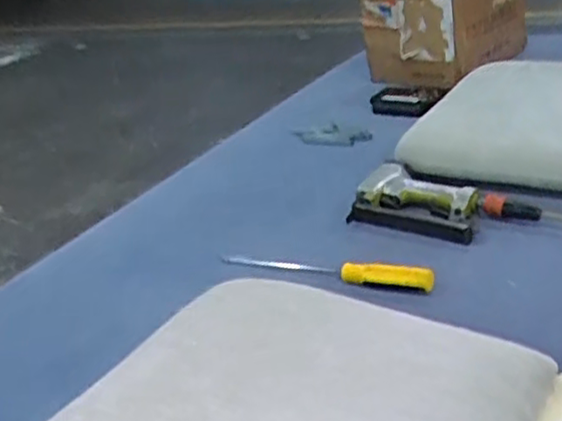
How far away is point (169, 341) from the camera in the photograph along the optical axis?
68.3 cm

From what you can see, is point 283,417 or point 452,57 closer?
point 283,417

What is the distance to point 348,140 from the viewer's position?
1.249 metres

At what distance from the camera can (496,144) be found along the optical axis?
1.056 m

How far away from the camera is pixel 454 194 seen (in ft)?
3.054

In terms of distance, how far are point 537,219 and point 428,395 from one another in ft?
1.322

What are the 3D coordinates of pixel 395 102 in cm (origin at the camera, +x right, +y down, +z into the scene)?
(21.4, -20.2, 128.9)

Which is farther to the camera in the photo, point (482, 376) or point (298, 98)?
point (298, 98)

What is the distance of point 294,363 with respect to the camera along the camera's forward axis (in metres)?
0.621

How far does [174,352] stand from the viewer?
66.0 centimetres

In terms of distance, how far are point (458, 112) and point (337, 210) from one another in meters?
0.278

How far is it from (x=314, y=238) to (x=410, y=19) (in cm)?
46.2

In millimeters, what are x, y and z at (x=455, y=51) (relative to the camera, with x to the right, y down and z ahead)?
(334, -303, 1314)

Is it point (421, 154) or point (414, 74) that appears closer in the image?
point (421, 154)

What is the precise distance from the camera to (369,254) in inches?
34.23

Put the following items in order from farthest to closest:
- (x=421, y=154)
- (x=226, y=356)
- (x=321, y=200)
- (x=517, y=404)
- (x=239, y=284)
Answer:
(x=321, y=200), (x=421, y=154), (x=239, y=284), (x=226, y=356), (x=517, y=404)

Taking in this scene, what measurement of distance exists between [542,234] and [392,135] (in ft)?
1.540

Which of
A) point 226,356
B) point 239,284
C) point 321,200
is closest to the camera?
point 226,356

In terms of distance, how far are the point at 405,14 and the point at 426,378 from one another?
0.910 meters

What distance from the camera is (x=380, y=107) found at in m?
1.299

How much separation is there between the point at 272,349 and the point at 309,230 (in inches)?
23.67

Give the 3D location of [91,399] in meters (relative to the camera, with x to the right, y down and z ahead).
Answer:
(-0.168, 0.168, 0.630)

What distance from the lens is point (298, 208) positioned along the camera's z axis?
121.0cm
